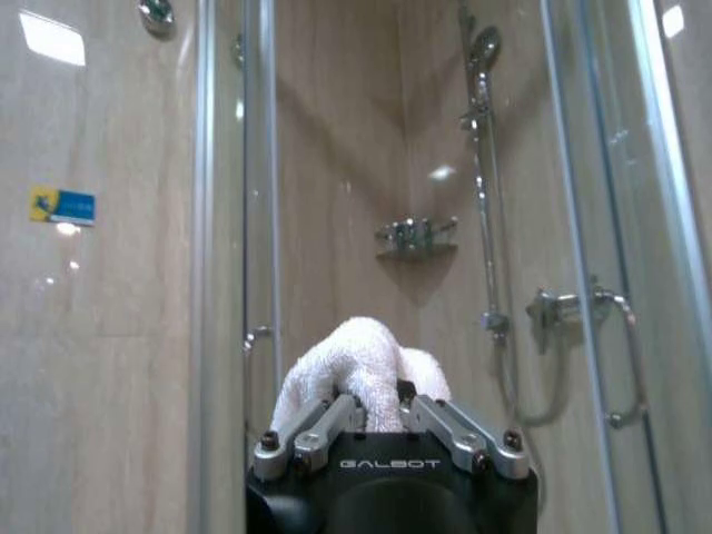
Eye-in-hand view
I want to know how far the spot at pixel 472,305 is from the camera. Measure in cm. 127.4 cm
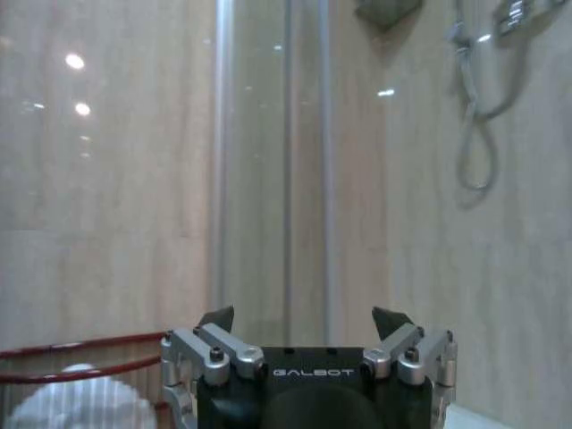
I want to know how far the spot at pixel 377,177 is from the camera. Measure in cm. 130.8 cm
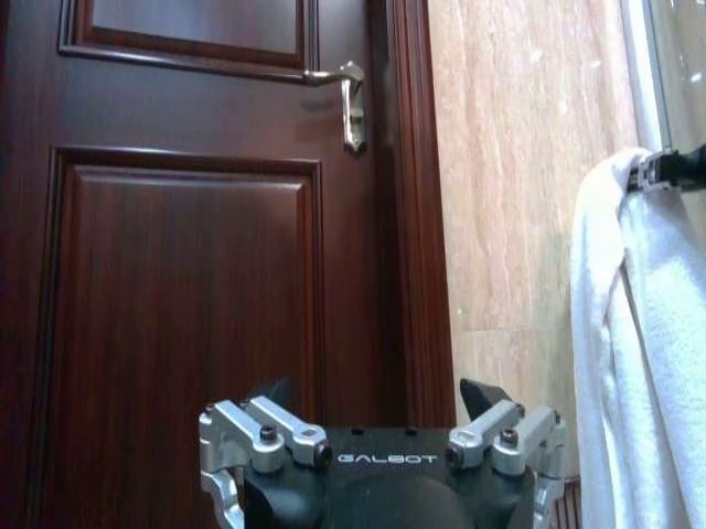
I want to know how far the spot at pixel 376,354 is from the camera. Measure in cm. 67.8 cm
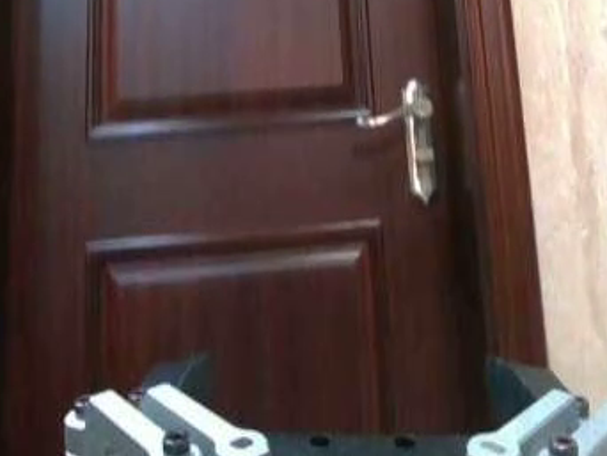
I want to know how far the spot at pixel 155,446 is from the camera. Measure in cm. 15.6 cm
